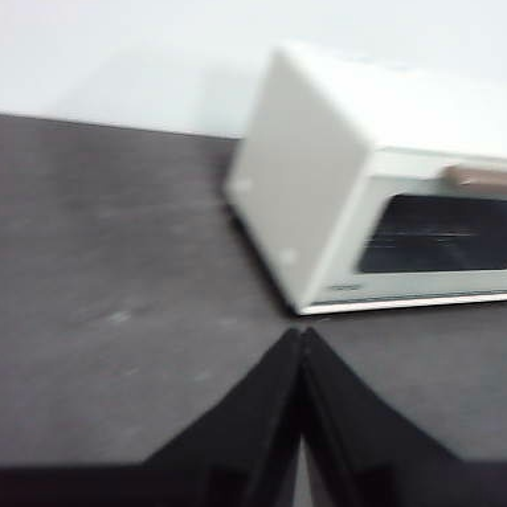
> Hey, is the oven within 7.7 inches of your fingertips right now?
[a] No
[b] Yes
a
